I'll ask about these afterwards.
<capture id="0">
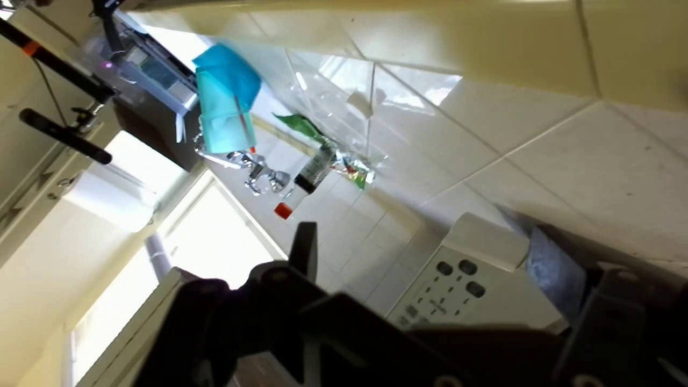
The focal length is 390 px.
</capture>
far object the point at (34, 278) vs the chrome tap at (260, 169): The point at (34, 278)
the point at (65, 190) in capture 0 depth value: 1.41 m
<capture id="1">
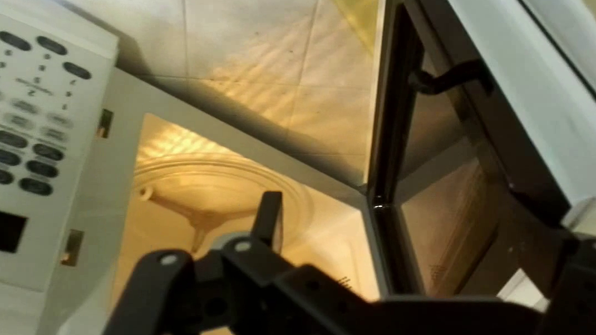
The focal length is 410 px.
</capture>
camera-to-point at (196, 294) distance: 0.11 m
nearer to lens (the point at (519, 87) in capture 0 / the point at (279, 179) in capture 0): The point at (519, 87) in capture 0
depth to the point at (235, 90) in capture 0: 0.66 m
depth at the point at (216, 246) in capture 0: 1.38 m
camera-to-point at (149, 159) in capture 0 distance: 1.61 m
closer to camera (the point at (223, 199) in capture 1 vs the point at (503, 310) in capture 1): The point at (503, 310) in capture 1
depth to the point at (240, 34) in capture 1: 0.36 m
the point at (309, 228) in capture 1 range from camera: 0.55 m
